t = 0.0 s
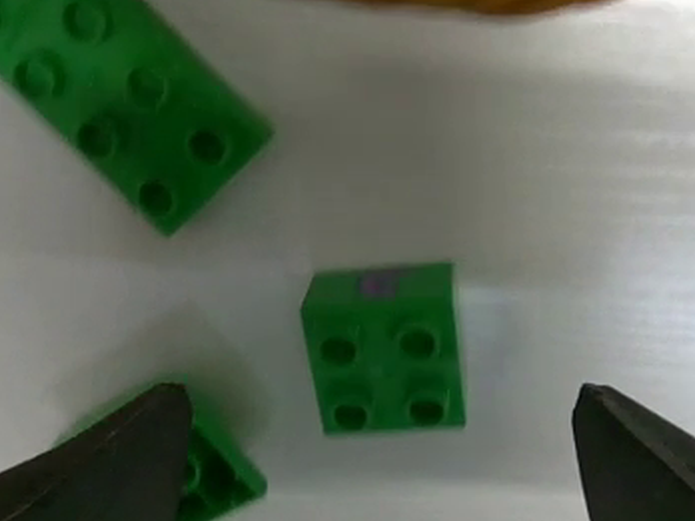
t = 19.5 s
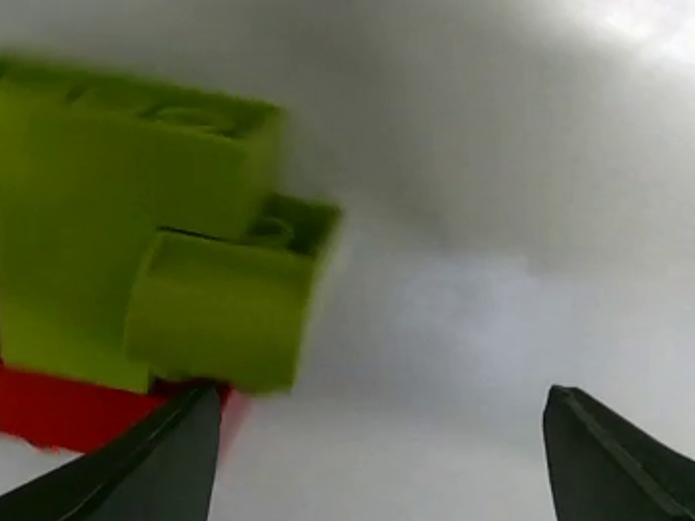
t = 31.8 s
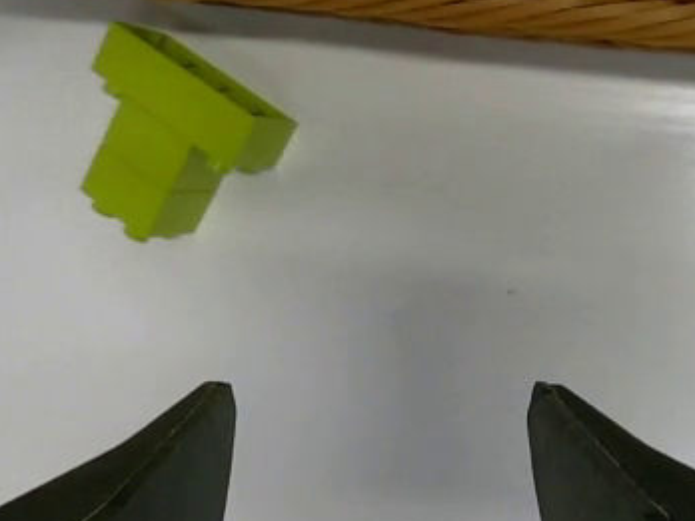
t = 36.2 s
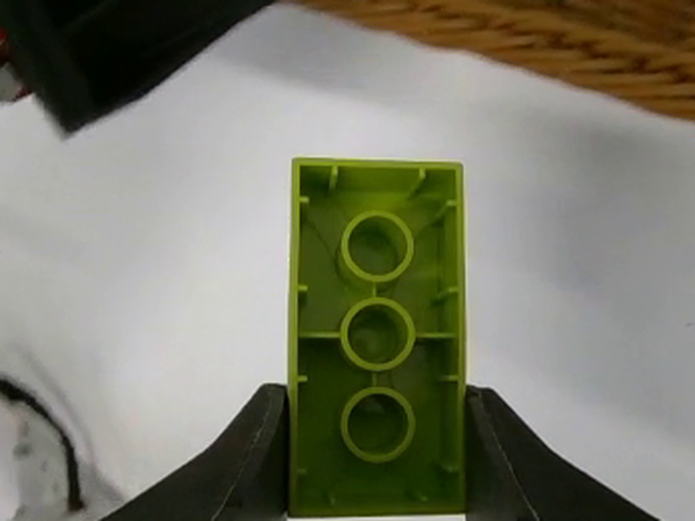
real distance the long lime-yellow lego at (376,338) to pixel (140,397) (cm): 40.6
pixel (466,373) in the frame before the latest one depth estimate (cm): 26.2
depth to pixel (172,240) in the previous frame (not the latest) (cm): 30.2
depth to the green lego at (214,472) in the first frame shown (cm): 17.8
